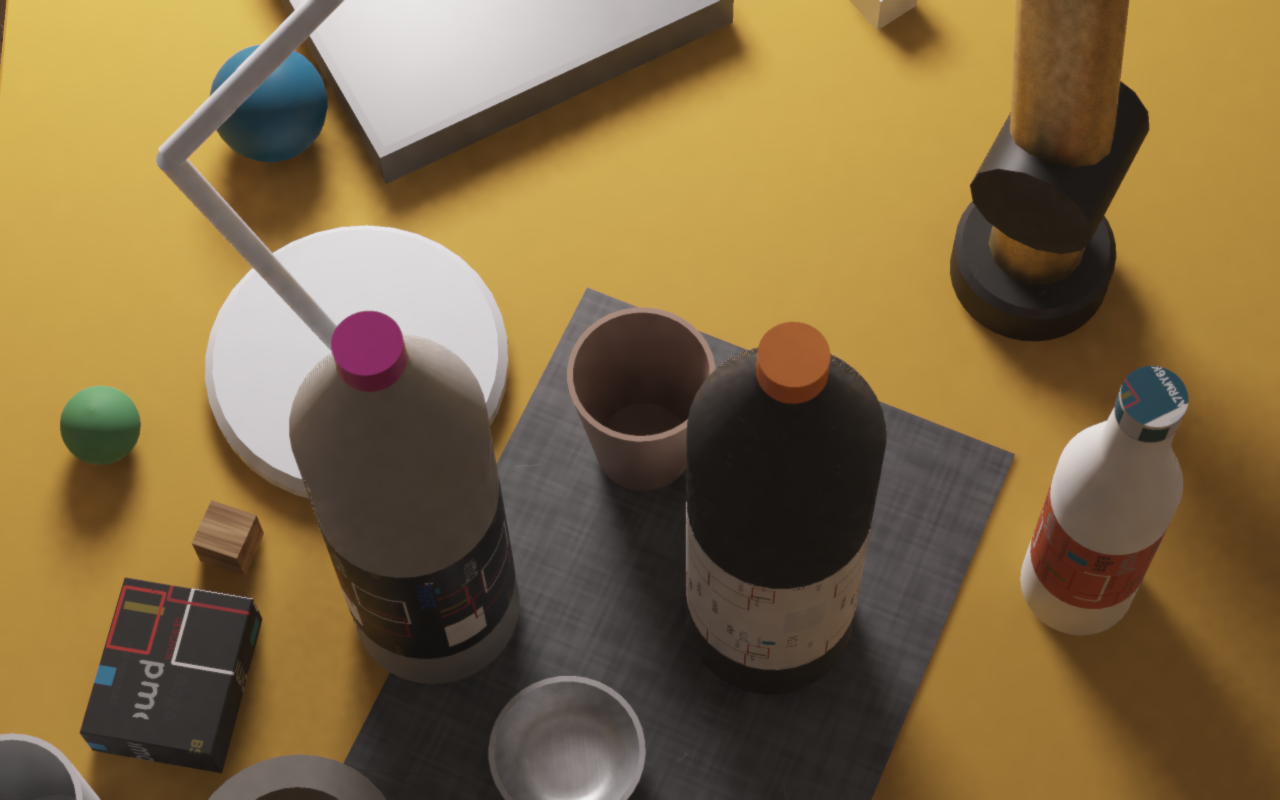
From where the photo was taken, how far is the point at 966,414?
4.338 feet

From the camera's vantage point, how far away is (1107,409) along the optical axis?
1.322 metres

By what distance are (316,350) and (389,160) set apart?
123 mm

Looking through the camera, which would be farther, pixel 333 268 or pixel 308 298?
pixel 333 268

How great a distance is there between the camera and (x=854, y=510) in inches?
41.64

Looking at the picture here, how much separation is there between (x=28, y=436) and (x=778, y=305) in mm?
420

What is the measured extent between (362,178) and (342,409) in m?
0.395

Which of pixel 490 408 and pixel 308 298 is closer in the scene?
pixel 308 298

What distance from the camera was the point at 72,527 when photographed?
1302 millimetres

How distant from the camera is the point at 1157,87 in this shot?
1409 millimetres

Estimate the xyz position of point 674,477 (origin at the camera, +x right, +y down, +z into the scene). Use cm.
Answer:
(1.9, 4.2, 129.9)

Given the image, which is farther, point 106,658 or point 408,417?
point 106,658

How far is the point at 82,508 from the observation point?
130.7cm

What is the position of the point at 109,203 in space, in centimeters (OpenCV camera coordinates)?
(-30.5, -11.3, 138.7)

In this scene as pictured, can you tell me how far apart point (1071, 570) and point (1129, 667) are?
0.094 meters

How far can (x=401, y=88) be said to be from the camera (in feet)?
4.638

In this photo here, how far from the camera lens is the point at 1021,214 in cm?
123.6
